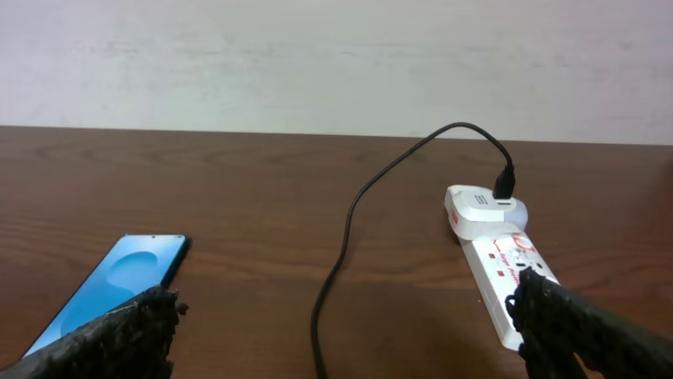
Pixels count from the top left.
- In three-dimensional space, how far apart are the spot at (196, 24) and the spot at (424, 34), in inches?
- 14.1 inches.
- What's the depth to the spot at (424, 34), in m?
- 0.521 metres.
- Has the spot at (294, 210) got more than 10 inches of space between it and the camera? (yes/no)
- Yes.
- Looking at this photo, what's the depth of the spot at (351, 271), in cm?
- 33.4 centimetres.
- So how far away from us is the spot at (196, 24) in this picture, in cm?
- 53.6 centimetres.
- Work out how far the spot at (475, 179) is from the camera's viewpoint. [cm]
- 48.4 centimetres.
